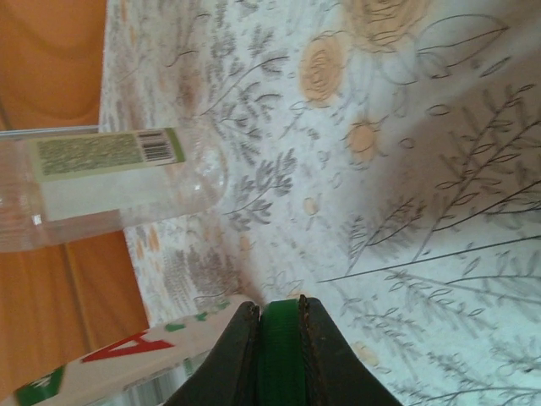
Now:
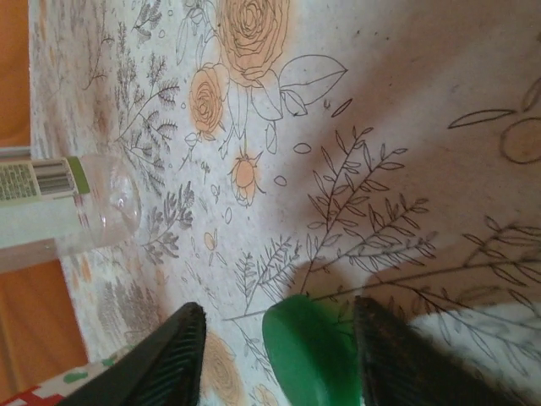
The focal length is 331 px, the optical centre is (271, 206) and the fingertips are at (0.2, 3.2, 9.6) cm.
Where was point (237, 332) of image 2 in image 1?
[333, 293]
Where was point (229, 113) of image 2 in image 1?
[349, 80]
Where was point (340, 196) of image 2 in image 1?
[481, 155]
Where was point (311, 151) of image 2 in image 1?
[449, 112]
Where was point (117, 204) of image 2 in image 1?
[202, 174]
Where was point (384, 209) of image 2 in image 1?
[537, 165]
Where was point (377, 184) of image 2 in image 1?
[532, 141]
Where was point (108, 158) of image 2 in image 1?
[194, 131]
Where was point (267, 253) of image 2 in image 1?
[382, 214]
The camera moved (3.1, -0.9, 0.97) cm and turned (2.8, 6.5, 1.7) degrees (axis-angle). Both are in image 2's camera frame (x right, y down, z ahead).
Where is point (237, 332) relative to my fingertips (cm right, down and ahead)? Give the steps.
Match in image 1: (333, 293)
Lens distortion: small
With the camera's turn undone = (333, 293) rotated by (-2.8, -6.5, -1.7) degrees = (298, 308)
Shift in x = 298 − 237 = 61 px
Pixels from centre = 298 − 271 = 27 px
Depth = (focal length × move right − pixels from centre × move ahead) / shift = (331 × 3.1 − 27 × 0.97) / 61 = (1026.1 − 26.19) / 61 = 999.91 / 61 = 16.4 cm
Right of the camera = (x − centre x) × depth / focal length = (237 − 271) × 16.4 / 331 = -1.7 cm
Down from the camera = (y − centre y) × depth / focal length = (332 − 206) × 16.4 / 331 = 6.2 cm
Offset = (right, down, depth) − fingertips = (-1.7, 6.2, 16.4) − (0.2, 3.2, 9.6) = (-1.9, 3.0, 6.8) cm
Would the fingertips close on that exact spot? no
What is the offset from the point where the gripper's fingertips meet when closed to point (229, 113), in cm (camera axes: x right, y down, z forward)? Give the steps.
Match in image 1: (349, 80)
Lens distortion: small
With the camera's turn undone = (349, 80) rotated by (-2.8, -6.5, -1.7) degrees = (306, 99)
Shift in x = 306 − 229 = 77 px
Pixels from centre = 306 − 271 = 35 px
Depth = (focal length × move right − pixels from centre × move ahead) / shift = (331 × 3.1 − 35 × 0.97) / 77 = (1026.1 − 33.95) / 77 = 992.15 / 77 = 12.9 cm
Right of the camera = (x − centre x) × depth / focal length = (229 − 271) × 12.9 / 331 = -1.6 cm
Down from the camera = (y − centre y) × depth / focal length = (113 − 206) × 12.9 / 331 = -3.6 cm
Offset = (right, down, depth) − fingertips = (-1.6, -3.6, 12.9) − (0.2, 3.2, 9.6) = (-1.8, -6.8, 3.3) cm
Would the fingertips close on that exact spot? no
